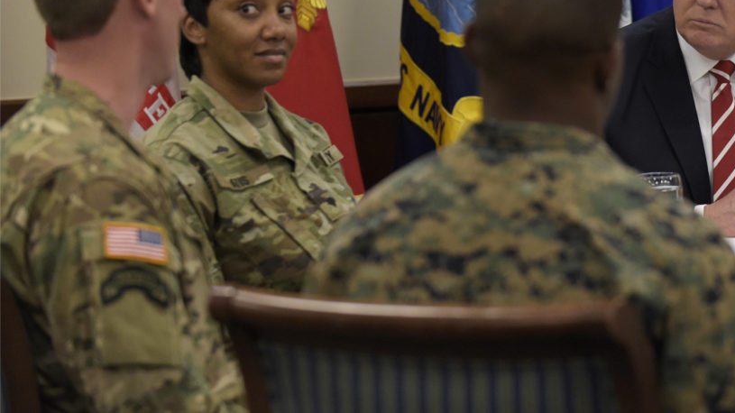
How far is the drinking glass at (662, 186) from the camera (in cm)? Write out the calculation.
Endpoints: (642, 177), (681, 177)
Real size ≈ 6.3 cm
Size in pixels = 681 − 642 = 39 px
Focal length ≈ 2610 px
Distance = focal length × real size / size in pixels = 2610 × 6.3 / 39 = 421.6 cm
